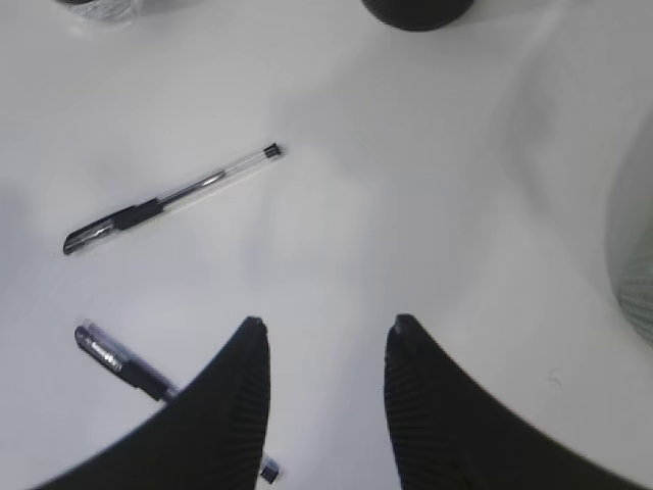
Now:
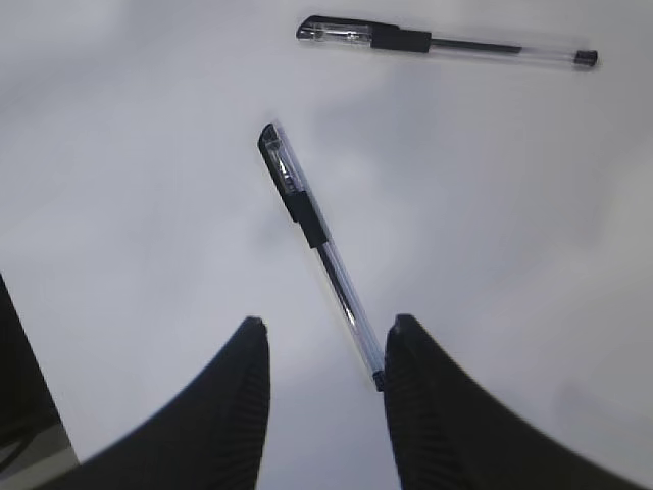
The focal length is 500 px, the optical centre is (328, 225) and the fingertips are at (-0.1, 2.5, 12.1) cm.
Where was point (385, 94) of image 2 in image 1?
[153, 256]
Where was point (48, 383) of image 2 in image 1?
out of view
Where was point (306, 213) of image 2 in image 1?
[139, 376]
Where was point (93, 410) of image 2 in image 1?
out of view
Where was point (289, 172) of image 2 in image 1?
[111, 353]
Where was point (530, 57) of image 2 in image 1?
[235, 172]
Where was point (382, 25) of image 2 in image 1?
[120, 212]
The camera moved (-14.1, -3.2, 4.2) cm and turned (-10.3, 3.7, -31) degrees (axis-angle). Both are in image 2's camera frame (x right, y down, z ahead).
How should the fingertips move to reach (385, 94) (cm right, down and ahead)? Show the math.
In image 1: (153, 256)
Lens distortion: small
Without the rotation = (153, 256) rotated by (10.3, -3.7, 31) degrees = (147, 61)
Shift in x = 147 − 385 = -238 px
Pixels from centre = 147 − 328 = -181 px
Depth = (focal length × move right − pixels from centre × move ahead) ÷ shift = (500 × (-14.1) − (-181) × 4.2) ÷ (-238) = (-7050 − (-760.2)) ÷ (-238) = -6289.8 ÷ (-238) = 26.4 cm
Right of the camera = (x − centre x) × depth ÷ focal length = (385 − 328) × 26.4 ÷ 500 = 3.0 cm
Down from the camera = (y − centre y) × depth ÷ focal length = (94 − 225) × 26.4 ÷ 500 = -6.9 cm
Offset = (right, down, depth) − fingertips = (3.0, -6.9, 26.4) − (-0.1, 2.5, 12.1) = (3.1, -9.4, 14.3) cm
Would closing now pinch that exact spot? no
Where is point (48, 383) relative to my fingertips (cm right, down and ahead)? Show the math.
In image 1: out of view, so can't triangulate
Depth ≈ 28.2 cm
Right of the camera ≈ -15.6 cm
Down from the camera ≈ 8.8 cm
Offset = (right, down, depth) − fingertips = (-15.6, 8.8, 28.2) − (-0.1, 2.5, 12.1) = (-15.5, 6.3, 16.1) cm
Would closing now pinch that exact spot? no
